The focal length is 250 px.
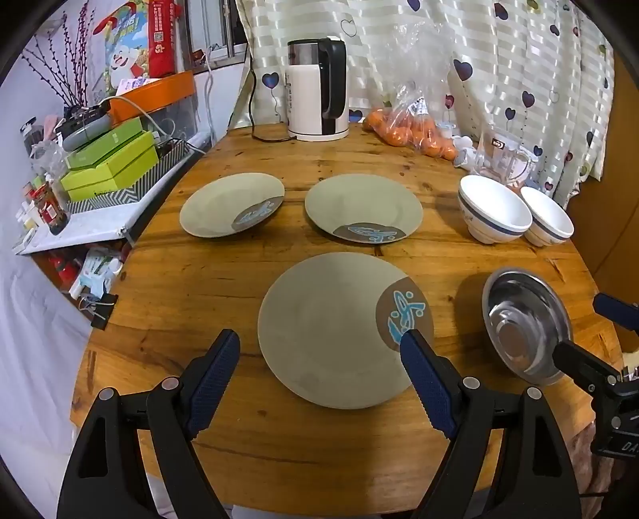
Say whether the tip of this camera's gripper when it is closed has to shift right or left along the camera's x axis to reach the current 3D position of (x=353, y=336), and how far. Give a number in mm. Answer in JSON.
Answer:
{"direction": "right", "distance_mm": 31}

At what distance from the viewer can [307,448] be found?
144mm

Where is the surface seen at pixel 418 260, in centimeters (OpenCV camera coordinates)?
(11.2, -0.7, 25.8)

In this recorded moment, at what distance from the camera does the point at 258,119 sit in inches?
23.27

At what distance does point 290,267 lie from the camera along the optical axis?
237 millimetres

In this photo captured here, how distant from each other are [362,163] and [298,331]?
0.334m

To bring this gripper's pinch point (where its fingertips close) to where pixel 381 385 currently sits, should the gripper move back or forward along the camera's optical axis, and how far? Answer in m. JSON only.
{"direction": "forward", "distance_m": 0.037}

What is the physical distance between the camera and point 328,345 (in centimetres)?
19.6

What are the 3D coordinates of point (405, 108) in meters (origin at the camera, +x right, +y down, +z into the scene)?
(0.187, -0.339, 0.420)

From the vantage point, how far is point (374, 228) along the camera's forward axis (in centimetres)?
27.4

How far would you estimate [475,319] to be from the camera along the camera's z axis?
0.675 feet

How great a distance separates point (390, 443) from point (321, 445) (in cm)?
5.2

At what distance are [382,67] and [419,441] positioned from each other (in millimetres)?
620

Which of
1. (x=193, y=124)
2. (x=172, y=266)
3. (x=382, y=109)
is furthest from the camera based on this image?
(x=193, y=124)

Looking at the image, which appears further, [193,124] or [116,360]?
[193,124]

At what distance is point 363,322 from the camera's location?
0.685ft

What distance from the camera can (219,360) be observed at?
0.274 feet

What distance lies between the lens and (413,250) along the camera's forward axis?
268 millimetres

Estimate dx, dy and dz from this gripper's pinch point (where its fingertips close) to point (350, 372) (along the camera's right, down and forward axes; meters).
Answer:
(0.026, 0.047, 0.049)

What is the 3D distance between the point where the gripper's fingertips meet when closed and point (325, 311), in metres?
0.087

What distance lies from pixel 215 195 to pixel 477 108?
701 mm

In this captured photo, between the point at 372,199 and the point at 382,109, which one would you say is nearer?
the point at 372,199

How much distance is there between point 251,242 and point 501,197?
34.7cm

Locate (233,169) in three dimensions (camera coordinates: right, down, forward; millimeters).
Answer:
(-156, -182, 412)

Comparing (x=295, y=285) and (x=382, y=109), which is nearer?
(x=295, y=285)

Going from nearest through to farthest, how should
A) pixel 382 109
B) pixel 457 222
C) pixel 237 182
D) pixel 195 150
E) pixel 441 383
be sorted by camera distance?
1. pixel 441 383
2. pixel 457 222
3. pixel 237 182
4. pixel 382 109
5. pixel 195 150

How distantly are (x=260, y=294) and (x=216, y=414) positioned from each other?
122mm
